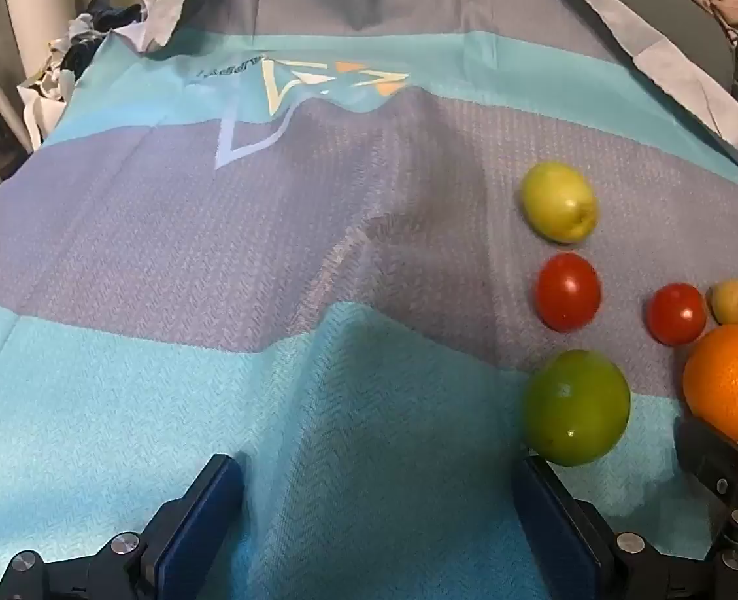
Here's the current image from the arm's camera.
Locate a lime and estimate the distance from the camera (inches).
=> (577, 405), 4 in
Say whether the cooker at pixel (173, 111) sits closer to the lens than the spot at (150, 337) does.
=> I can't spot any cooker.
